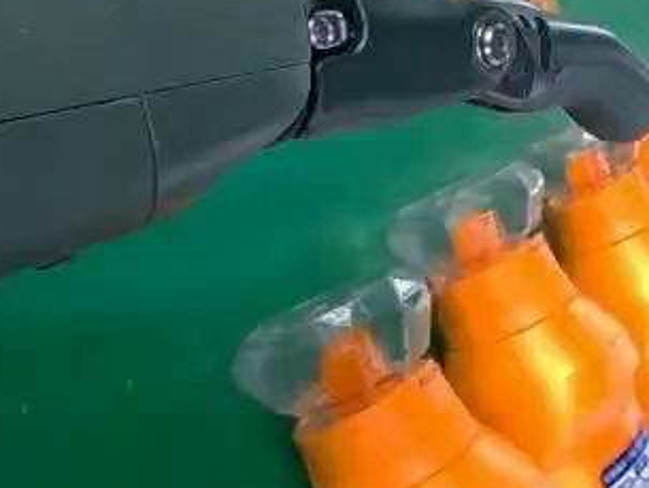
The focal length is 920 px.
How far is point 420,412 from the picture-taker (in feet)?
0.892

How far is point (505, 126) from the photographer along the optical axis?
47.4 centimetres

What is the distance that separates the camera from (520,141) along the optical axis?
48.1 centimetres

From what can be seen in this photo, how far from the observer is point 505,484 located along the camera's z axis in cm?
27.4
